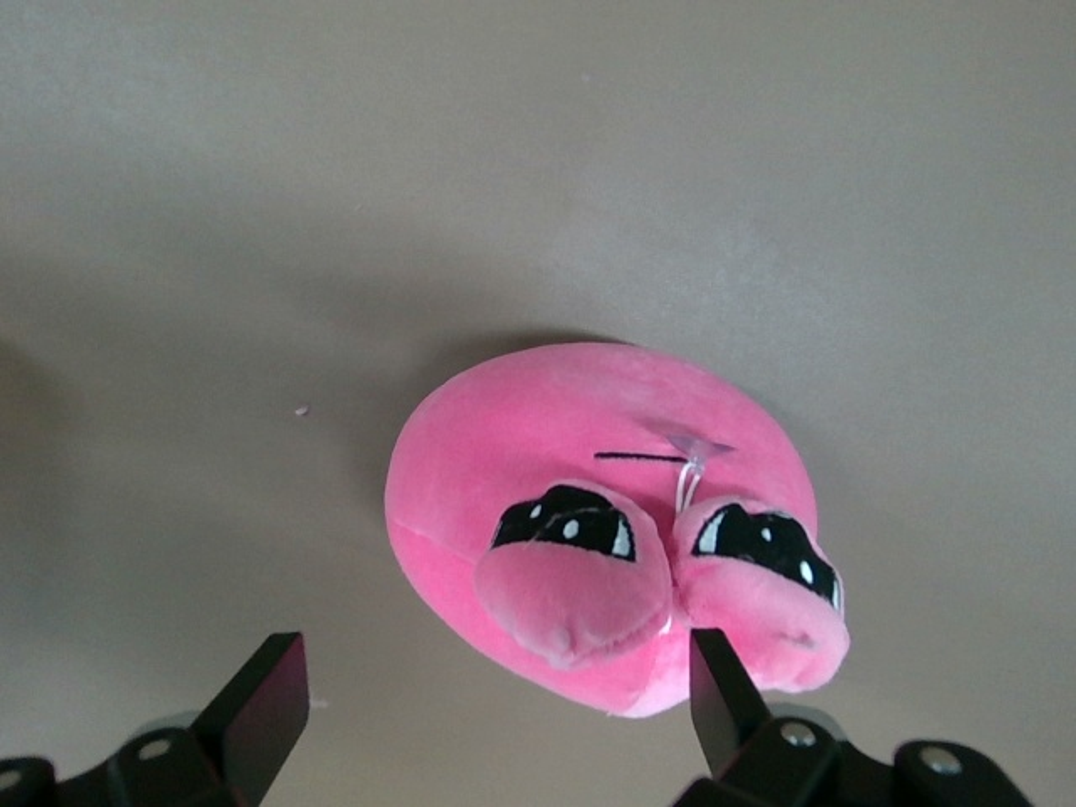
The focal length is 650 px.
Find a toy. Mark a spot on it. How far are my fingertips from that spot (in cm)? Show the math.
Where the fingertips would meet: pixel (499, 643), depth ~ 16.4 cm
Toy: pixel (589, 471), depth ~ 21.8 cm
Ahead = object depth - fingertip depth = 21.8 - 16.4 = 5.4 cm
Right of the fingertips ~ 2.7 cm
Down from the fingertips ~ -3.8 cm
Distance = sqrt(ahead**2 + right**2 + down**2) = sqrt(5.4**2 + 2.7**2 + (-3.8)**2) = 7.1 cm
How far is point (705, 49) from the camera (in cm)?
31.4
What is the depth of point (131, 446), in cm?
35.9
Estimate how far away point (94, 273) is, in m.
0.341
